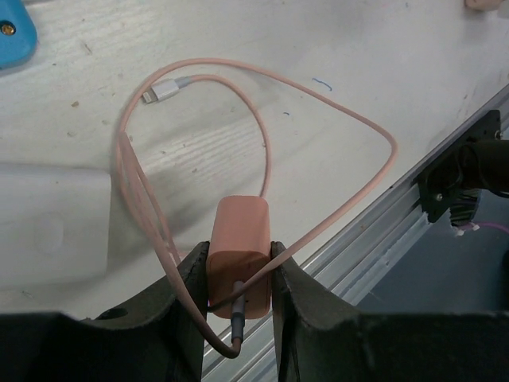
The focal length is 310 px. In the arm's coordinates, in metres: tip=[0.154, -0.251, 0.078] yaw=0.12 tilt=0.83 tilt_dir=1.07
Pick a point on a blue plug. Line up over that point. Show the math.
Blue plug: at (18, 33)
Going straight down, the gripper lands at: (188, 212)
Offset right in the picture ≈ -0.078 m
Offset up in the picture ≈ 0.093 m
Picture right, in the arm's axes = (cos(yaw), sin(yaw)) = (cos(0.12), sin(0.12)) = (0.993, 0.120)
Picture up, in the arm's axes = (-sin(yaw), cos(yaw)) = (-0.120, 0.993)
Move = offset right · picture right + offset up · picture up = -0.078 · (0.993, 0.120) + 0.093 · (-0.120, 0.993) = (-0.089, 0.083) m
Goal = tip + move = (0.154, -0.251) + (-0.089, 0.083) = (0.065, -0.168) m
Distance to move = √((-0.089)² + 0.083²) = 0.122 m
Already lined up (within 0.02 m)? 0.122 ≥ 0.02, so no
